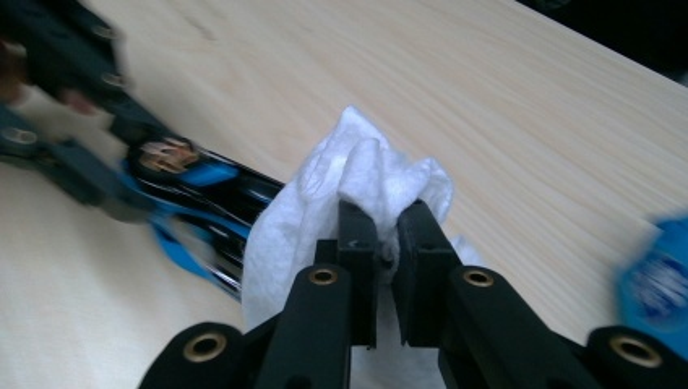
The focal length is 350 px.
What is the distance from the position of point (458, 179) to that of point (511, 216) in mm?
39

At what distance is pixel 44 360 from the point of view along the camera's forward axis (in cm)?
14.2

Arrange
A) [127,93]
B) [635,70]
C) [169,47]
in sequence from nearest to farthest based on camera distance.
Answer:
[127,93]
[169,47]
[635,70]

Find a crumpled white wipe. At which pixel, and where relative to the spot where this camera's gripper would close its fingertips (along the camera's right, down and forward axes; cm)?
(357, 187), offset (-0.5, -0.8, -2.2)

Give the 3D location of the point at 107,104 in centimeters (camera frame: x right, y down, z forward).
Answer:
(-9.7, -3.7, 14.4)

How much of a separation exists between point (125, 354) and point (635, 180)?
32.3 centimetres

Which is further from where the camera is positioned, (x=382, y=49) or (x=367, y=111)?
(x=382, y=49)

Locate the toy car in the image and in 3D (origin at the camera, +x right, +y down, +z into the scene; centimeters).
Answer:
(198, 195), at (-5.4, 0.0, 13.0)

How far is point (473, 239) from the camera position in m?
0.201

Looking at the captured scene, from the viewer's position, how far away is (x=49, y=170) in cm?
12.7

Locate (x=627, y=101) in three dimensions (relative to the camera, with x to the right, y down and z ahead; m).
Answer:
(0.250, -0.082, 0.308)

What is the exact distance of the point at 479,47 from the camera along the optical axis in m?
0.335

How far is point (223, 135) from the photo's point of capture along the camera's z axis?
22.8cm

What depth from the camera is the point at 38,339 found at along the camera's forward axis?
0.146 meters

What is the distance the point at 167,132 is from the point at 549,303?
0.200 meters

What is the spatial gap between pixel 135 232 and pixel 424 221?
6.24 inches

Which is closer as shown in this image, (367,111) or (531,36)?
(367,111)

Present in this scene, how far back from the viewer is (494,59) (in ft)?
1.067

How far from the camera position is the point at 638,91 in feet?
1.051
